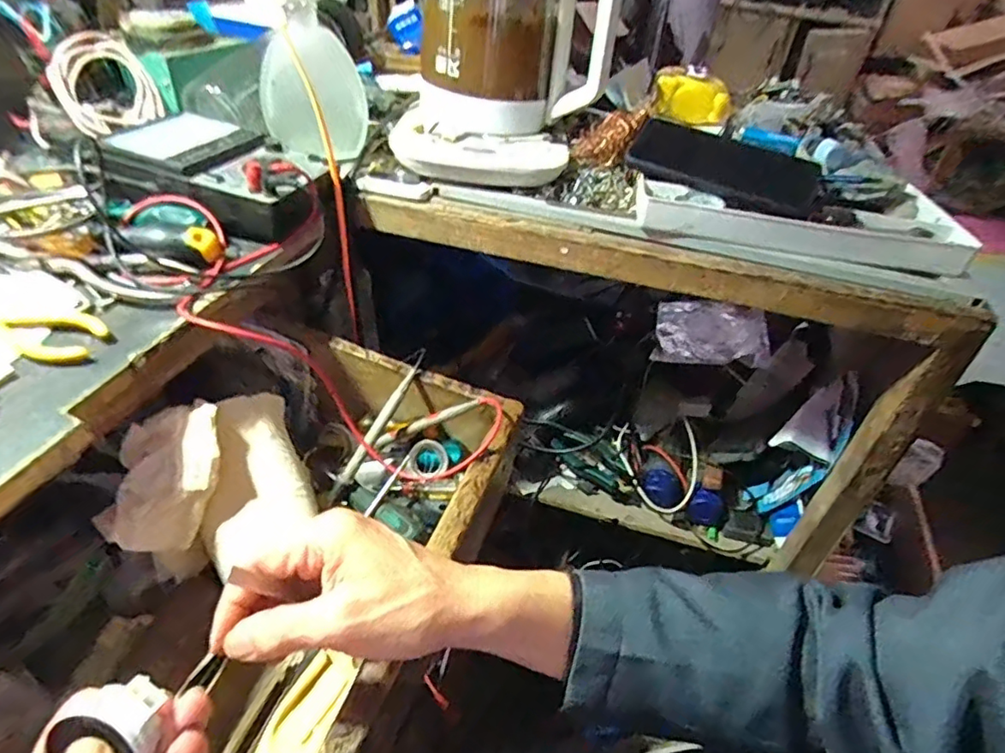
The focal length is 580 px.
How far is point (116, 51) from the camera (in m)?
0.544
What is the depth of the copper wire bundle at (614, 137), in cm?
56.6
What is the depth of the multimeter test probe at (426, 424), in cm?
50.7
